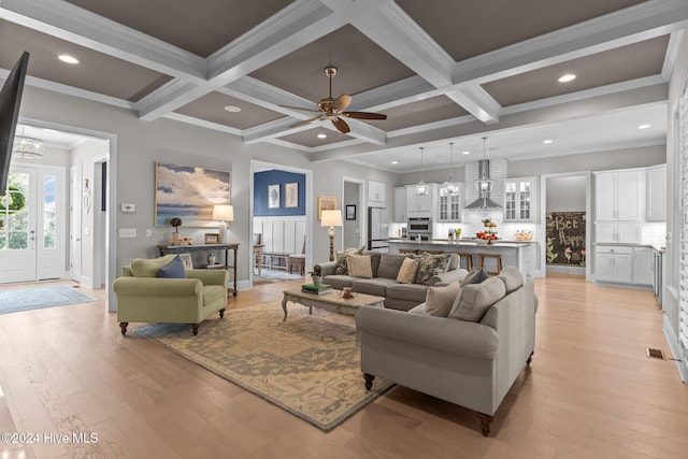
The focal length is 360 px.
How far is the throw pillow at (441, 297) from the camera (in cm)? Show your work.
Edges: (426, 294), (458, 294)
Physical size: about 22.1 cm
Apparent size = 458 - 426 = 32 px
Distance = focal length * physical size / apparent size = 360 * 22.1 / 32 = 248.6 cm
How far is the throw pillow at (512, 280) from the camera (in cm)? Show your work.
Edges: (506, 267), (516, 289)
Physical size: about 19.6 cm
Apparent size = sqrt((516 - 506)^2 + (289 - 267)^2) = 24 px
Distance = focal length * physical size / apparent size = 360 * 19.6 / 24 = 294.0 cm
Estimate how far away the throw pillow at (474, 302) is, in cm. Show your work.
Edges: (455, 319), (498, 276)
Physical size: about 37.7 cm
Apparent size = sqrt((498 - 455)^2 + (319 - 276)^2) = 61 px
Distance = focal length * physical size / apparent size = 360 * 37.7 / 61 = 222.5 cm
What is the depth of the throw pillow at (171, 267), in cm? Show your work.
Edges: (157, 271), (185, 271)
Physical size: about 33.7 cm
Apparent size = 185 - 157 = 28 px
Distance = focal length * physical size / apparent size = 360 * 33.7 / 28 = 433.3 cm
